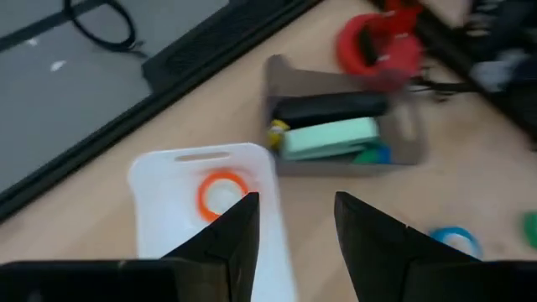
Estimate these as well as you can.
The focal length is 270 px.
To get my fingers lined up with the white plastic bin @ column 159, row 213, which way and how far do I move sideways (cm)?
Left by 13.4 cm.
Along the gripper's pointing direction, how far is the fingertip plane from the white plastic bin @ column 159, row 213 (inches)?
Roughly 6.5 in.
